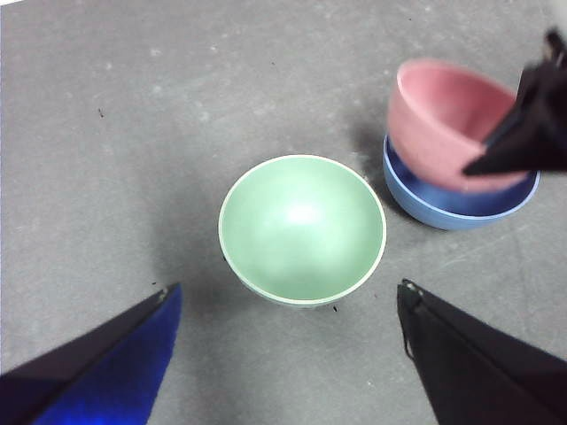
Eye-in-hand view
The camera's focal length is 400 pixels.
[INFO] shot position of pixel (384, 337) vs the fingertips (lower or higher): Lower.
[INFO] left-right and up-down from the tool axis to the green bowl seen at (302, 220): Right 1.3 cm, then down 8.8 cm.
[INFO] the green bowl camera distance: 43.2 cm.
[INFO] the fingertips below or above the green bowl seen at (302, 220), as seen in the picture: Below.
